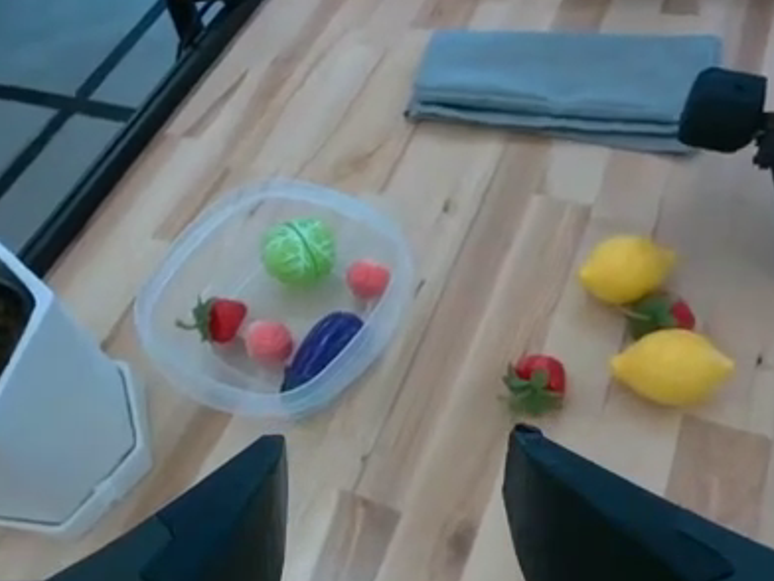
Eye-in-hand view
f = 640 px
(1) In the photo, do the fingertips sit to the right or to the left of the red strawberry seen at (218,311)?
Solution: Right
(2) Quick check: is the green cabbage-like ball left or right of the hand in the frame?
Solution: Left
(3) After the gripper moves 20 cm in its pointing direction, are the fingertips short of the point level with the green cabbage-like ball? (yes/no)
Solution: Yes
